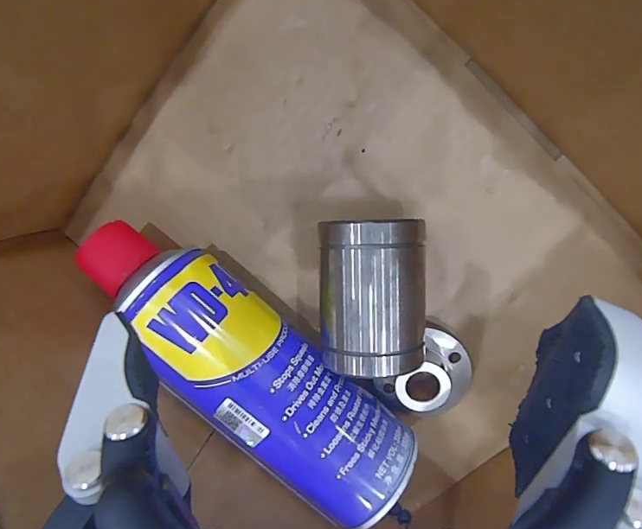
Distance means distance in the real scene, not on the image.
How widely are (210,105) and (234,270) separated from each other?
0.09 metres

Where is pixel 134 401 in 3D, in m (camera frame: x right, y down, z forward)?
(-0.041, 0.030, 0.090)

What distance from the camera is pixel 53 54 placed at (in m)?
0.16

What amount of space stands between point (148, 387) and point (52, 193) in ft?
0.54

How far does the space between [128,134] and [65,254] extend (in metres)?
0.08

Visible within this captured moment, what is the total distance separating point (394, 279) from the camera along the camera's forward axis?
0.17 m

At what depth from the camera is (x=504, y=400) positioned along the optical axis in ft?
0.76

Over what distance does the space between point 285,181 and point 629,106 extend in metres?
0.15

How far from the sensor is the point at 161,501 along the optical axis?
0.07 meters

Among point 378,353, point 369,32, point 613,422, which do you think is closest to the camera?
point 613,422

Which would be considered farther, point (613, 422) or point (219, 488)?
point (219, 488)

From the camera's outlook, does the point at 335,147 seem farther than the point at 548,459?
Yes

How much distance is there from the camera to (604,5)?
96 millimetres

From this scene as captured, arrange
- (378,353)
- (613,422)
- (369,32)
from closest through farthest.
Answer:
(613,422)
(378,353)
(369,32)

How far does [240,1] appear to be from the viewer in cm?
20.9

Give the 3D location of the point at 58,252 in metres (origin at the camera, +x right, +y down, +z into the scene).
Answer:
(-0.146, -0.006, 0.235)

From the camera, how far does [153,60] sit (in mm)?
207

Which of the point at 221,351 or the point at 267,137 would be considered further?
the point at 267,137

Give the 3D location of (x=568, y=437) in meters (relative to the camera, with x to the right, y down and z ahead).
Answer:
(0.044, 0.031, 0.069)

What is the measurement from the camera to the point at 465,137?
0.21 m

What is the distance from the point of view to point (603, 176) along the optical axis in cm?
18.2

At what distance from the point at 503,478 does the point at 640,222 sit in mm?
156

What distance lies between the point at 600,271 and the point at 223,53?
0.738ft
